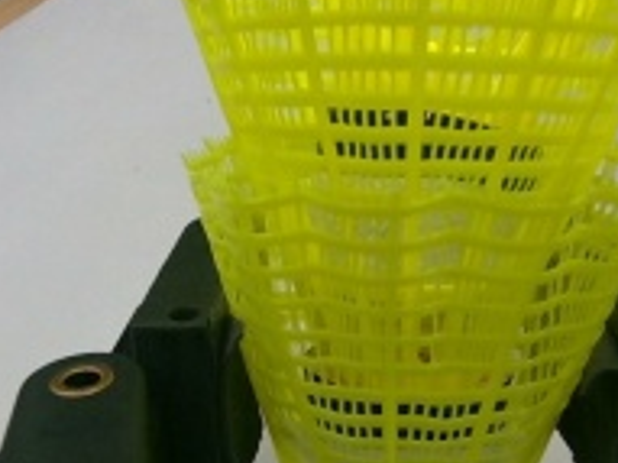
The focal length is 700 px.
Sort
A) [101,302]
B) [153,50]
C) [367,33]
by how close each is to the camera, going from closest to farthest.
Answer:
[367,33] → [101,302] → [153,50]

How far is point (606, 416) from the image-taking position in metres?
0.082

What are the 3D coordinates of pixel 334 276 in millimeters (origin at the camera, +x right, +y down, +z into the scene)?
(3, 5, 70)

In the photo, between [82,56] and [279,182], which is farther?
[82,56]

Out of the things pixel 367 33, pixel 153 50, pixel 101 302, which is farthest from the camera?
pixel 153 50

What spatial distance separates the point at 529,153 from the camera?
6.6 centimetres

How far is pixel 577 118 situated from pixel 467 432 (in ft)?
0.117

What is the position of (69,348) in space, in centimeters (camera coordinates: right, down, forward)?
(-7.2, 3.6, 21.4)

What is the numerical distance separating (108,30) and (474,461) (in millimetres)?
372

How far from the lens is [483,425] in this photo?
74mm

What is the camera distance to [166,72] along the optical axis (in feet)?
1.126

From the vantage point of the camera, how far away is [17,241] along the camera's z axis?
0.263 m

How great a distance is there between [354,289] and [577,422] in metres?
0.042

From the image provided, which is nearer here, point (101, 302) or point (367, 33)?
point (367, 33)

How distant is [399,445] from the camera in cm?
7.5

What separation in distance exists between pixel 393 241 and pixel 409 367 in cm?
1.4

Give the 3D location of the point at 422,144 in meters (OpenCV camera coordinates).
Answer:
(0.010, -0.008, 0.064)

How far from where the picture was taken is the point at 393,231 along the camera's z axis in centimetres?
6.7

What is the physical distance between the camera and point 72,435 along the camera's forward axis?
6.7 centimetres

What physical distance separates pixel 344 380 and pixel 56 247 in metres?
0.204

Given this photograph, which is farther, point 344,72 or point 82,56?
point 82,56

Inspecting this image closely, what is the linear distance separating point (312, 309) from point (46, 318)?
0.581ft

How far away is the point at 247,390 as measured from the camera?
0.295ft
